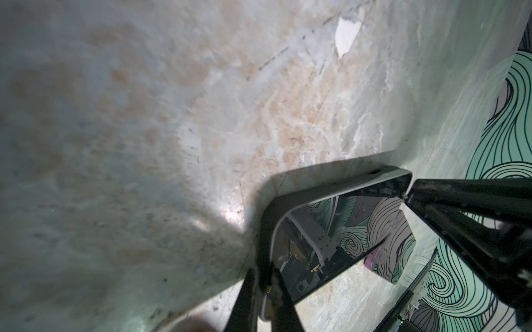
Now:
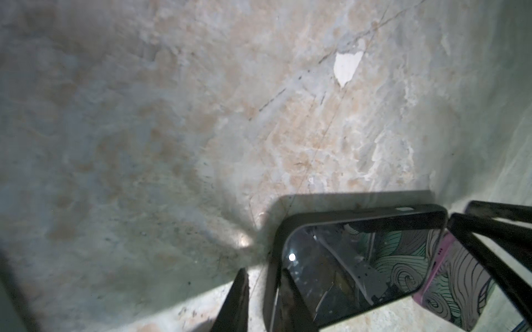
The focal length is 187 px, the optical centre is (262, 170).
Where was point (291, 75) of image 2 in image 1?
[296, 31]
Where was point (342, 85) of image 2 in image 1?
[340, 55]
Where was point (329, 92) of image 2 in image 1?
[328, 62]
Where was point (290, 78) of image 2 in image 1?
[294, 35]
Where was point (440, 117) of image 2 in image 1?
[404, 105]
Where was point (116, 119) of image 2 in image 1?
[46, 43]
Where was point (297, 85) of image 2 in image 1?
[300, 46]
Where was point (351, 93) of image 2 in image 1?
[346, 67]
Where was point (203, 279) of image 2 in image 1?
[183, 273]
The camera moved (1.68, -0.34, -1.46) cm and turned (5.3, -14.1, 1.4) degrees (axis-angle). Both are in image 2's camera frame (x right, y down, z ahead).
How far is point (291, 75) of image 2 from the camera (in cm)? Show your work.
Same point in image 1: (296, 31)
Lens distortion: small, but non-square pixels can throw off triangulation
Estimated depth ≈ 8.8 cm
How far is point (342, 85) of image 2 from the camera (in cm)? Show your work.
Same point in image 1: (340, 55)
Lens distortion: small, but non-square pixels can throw off triangulation
Estimated depth ≈ 9.9 cm
